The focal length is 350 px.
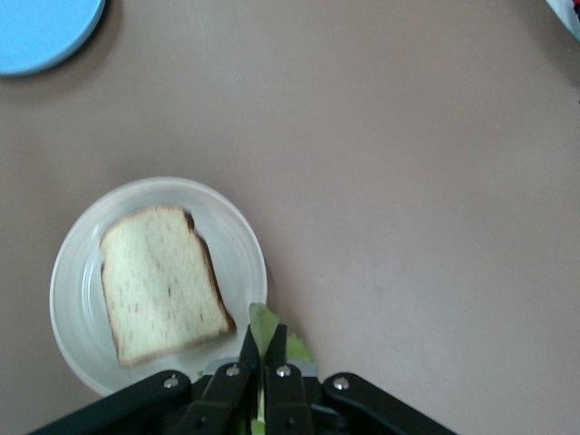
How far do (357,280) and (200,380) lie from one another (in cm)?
22.6

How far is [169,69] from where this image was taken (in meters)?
0.37

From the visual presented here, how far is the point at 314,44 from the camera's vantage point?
0.37 metres

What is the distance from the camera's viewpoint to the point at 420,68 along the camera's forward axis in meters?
0.36

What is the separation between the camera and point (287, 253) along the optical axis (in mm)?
336

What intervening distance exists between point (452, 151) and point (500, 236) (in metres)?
0.09

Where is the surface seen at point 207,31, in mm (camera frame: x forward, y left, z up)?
(379, 92, 204)

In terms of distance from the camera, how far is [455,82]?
0.36m

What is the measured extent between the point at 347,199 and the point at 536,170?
0.611 ft

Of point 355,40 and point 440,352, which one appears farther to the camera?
point 355,40

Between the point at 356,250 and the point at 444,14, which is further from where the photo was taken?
the point at 444,14

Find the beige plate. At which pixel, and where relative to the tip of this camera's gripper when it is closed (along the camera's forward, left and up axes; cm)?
(245, 263), offset (15.8, 3.2, 1.9)

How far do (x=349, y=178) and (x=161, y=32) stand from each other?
0.858 feet

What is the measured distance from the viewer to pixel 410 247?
331mm

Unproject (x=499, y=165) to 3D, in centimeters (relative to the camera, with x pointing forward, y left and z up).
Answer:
(34.0, -20.3, 5.3)

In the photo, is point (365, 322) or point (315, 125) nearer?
point (365, 322)

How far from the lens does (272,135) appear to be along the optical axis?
1.167 ft

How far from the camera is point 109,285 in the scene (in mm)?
322
